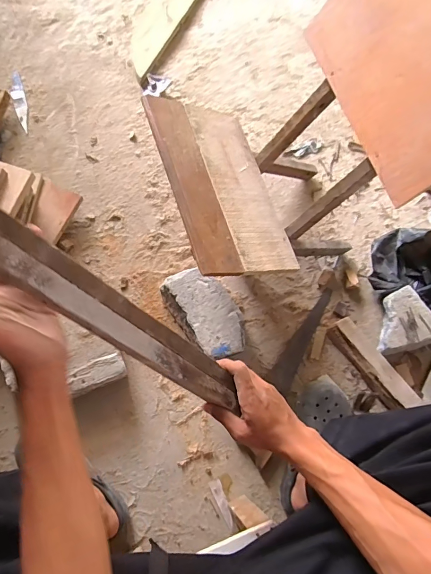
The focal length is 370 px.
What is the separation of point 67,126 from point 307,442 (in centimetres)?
94.0

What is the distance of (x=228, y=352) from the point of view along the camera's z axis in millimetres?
743

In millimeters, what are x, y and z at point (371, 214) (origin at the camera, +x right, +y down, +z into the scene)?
(362, -153, 981)

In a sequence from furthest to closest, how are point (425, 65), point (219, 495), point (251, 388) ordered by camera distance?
point (219, 495) > point (425, 65) > point (251, 388)

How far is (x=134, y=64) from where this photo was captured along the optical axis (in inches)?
41.68

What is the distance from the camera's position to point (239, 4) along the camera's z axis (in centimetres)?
118.5

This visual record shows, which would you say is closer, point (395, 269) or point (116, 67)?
point (395, 269)

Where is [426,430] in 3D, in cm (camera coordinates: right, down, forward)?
(23.2, 16.6, 42.2)

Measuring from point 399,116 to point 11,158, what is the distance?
82.5 centimetres

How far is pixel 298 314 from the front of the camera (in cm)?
86.3

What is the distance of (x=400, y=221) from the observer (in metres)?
0.99

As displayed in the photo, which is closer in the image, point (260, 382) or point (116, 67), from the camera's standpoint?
point (260, 382)

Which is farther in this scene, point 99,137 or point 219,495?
point 99,137

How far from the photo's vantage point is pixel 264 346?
823 millimetres

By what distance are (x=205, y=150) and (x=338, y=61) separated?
239mm

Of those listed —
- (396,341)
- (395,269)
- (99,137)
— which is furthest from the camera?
(99,137)

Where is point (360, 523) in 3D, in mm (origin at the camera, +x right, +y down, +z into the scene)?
(147, 245, 361)

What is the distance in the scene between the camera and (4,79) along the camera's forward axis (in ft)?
3.33

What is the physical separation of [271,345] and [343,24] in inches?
21.59

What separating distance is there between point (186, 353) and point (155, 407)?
1.218 feet

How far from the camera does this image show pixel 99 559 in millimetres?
293

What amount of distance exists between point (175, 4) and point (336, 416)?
1.15 metres

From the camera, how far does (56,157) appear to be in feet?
3.08
